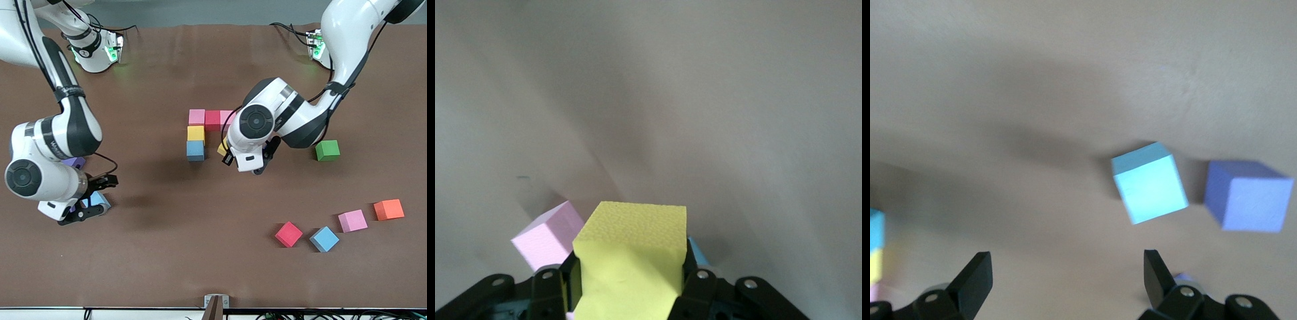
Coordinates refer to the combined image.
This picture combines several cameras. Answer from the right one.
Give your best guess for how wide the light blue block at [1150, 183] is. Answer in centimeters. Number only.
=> 6
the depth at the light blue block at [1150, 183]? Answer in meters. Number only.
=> 0.27
